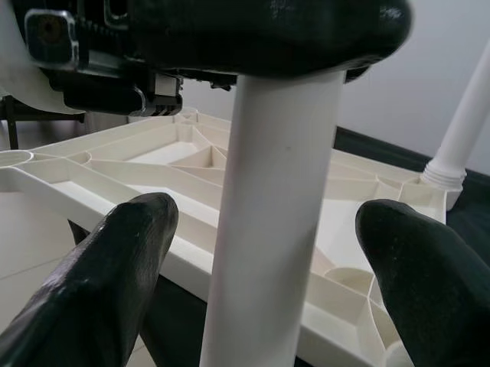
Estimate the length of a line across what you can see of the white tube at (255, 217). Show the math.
Real span ≈ 2.9 cm
Opposite edges: (221, 212), (316, 226)
Apparent span = √((316 − 221)² + (226 − 212)²) = 96 px
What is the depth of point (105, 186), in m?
0.390
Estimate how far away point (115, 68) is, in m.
0.078
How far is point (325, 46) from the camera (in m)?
0.063
